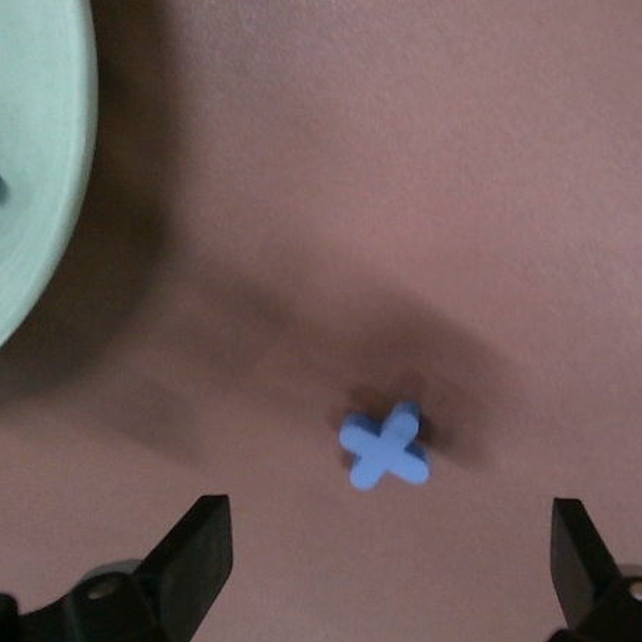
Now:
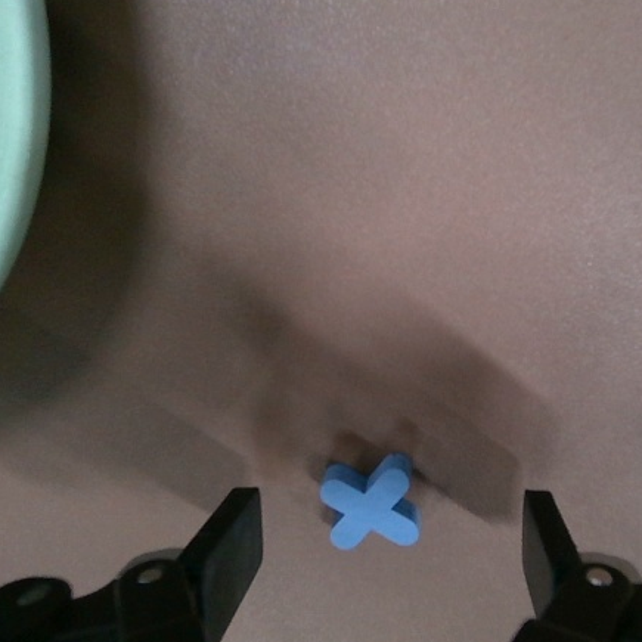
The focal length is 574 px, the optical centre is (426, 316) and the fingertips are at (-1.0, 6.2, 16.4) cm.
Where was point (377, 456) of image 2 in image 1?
[389, 404]
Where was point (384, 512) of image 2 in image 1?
[397, 453]
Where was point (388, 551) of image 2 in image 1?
[402, 489]
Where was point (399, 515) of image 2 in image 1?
[410, 456]
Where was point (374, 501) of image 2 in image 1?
[387, 443]
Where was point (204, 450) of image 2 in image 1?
[222, 415]
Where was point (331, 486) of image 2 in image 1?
[348, 432]
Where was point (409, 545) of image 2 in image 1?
[421, 483]
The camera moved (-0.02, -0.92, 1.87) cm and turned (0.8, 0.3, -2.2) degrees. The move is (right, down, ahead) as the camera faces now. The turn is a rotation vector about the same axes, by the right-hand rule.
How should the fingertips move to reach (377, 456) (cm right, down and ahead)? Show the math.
Match in image 1: (389, 404)
Lens distortion: small
Without the rotation = (389, 404) rotated by (-0.8, -0.3, 2.2) degrees = (382, 411)
Parallax in y = 411 - 456 = -45 px
Pixels from centre = 411 - 316 = 95 px
Depth = (focal length * move down - pixels from centre * move ahead) / parallax = (574 * (-0.92) - 95 * 1.87) / (-45) = (-528.08 - 177.65) / (-45) = -705.73 / (-45) = 15.7 cm
Right of the camera = (x - centre x) * depth / focal length = (377 - 426) * 15.7 / 574 = -1.3 cm
Down from the camera = (y - centre y) * depth / focal length = (456 - 316) * 15.7 / 574 = 3.8 cm
From the fingertips = (right, down, depth) - fingertips = (-1.3, 3.8, 15.7) - (-1.0, 6.2, 16.4) = (-0.3, -2.4, -0.7) cm
If I closed now, would that point be between the fingertips? no
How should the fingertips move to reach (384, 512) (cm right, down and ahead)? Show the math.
Match in image 1: (397, 453)
Lens distortion: small
Without the rotation = (397, 453) rotated by (-0.8, -0.3, 2.2) degrees = (388, 460)
Parallax in y = 460 - 512 = -52 px
Pixels from centre = 460 - 316 = 144 px
Depth = (focal length * move down - pixels from centre * move ahead) / parallax = (574 * (-0.92) - 144 * 1.87) / (-52) = (-528.08 - 269.28) / (-52) = -797.36 / (-52) = 15.3 cm
Right of the camera = (x - centre x) * depth / focal length = (384 - 426) * 15.3 / 574 = -1.1 cm
Down from the camera = (y - centre y) * depth / focal length = (512 - 316) * 15.3 / 574 = 5.2 cm
From the fingertips = (right, down, depth) - fingertips = (-1.1, 5.2, 15.3) - (-1.0, 6.2, 16.4) = (-0.1, -1.0, -1.1) cm
If I closed now, would that point be between the fingertips? maybe
